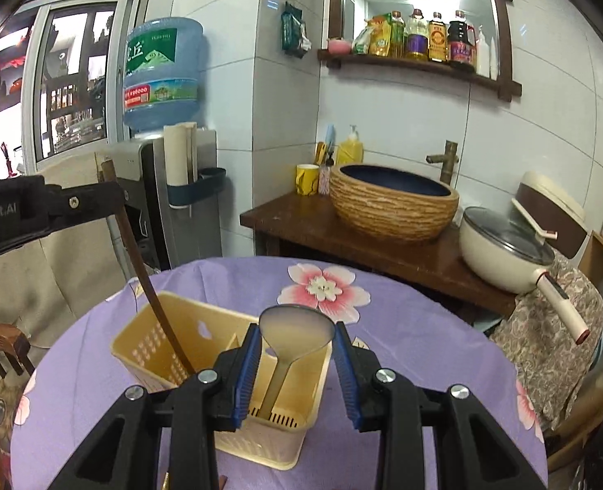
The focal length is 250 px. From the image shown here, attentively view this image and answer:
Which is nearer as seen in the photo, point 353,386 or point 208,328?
point 353,386

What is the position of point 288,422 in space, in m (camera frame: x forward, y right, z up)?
(0.208, -0.012, -0.178)

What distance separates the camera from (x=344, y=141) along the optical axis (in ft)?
3.125

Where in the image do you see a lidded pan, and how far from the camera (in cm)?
(504, 249), 39.6 cm

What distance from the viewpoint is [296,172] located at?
946 millimetres

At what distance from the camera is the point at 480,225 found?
0.460 meters

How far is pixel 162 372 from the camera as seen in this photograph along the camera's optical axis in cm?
17.2

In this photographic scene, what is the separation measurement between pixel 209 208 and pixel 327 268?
0.536 meters

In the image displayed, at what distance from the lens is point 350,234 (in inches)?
25.59

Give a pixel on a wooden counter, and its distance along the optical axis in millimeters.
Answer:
[380, 254], 570 millimeters

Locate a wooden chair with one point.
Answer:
(2, 348)

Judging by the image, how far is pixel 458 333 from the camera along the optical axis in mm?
333

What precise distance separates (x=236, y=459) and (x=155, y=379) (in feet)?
0.499

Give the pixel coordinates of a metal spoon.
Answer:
(296, 327)

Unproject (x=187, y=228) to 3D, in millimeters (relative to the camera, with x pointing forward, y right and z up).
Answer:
(773, -374, 58)

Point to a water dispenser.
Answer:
(167,191)

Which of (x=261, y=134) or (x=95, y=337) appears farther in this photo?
(x=261, y=134)

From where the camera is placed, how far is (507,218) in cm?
52.3

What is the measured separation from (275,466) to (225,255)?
2.809ft

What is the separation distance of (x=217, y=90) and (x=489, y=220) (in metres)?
0.872

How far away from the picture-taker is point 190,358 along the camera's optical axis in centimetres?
20.0

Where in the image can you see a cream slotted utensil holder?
(167,339)
